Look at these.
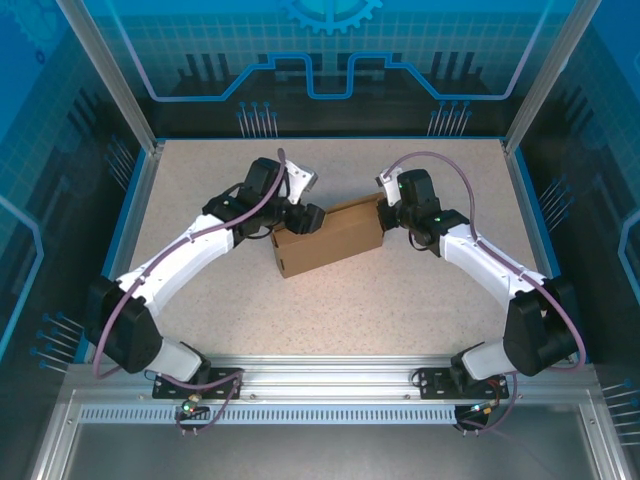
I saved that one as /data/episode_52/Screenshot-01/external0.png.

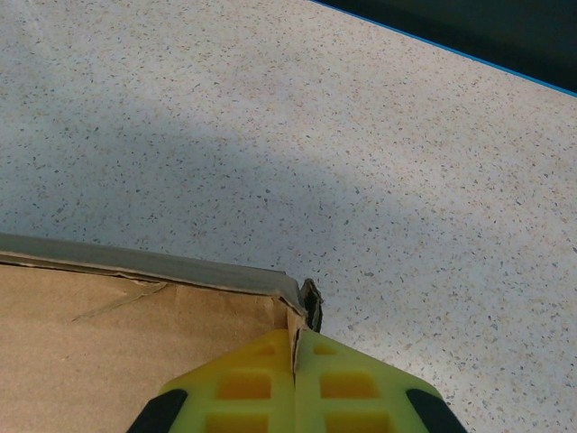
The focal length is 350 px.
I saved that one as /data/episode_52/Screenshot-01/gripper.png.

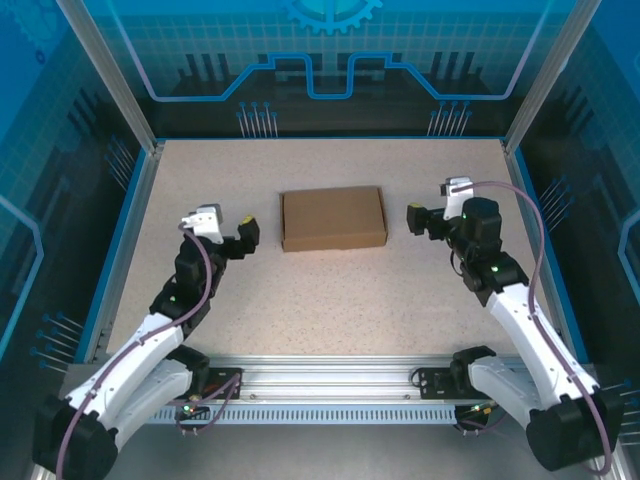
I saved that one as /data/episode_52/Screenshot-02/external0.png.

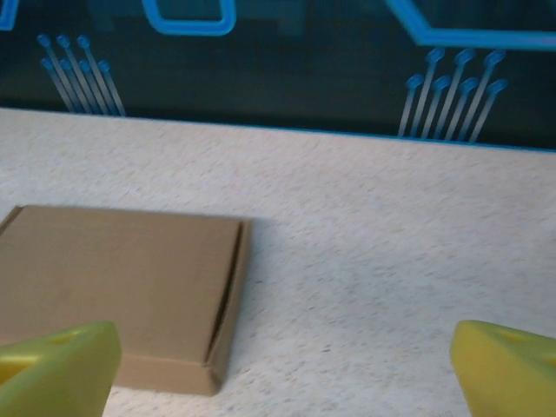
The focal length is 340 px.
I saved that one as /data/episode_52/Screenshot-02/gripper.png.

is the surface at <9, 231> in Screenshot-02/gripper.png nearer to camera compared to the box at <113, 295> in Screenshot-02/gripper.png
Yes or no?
no

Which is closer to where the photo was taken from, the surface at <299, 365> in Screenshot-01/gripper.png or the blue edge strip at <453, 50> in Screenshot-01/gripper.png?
the surface at <299, 365> in Screenshot-01/gripper.png

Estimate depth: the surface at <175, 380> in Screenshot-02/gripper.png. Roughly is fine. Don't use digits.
twenty-nine centimetres

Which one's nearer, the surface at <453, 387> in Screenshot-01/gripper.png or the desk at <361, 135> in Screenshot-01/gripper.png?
the surface at <453, 387> in Screenshot-01/gripper.png

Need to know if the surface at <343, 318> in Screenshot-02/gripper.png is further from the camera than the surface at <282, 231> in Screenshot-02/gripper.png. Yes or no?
no

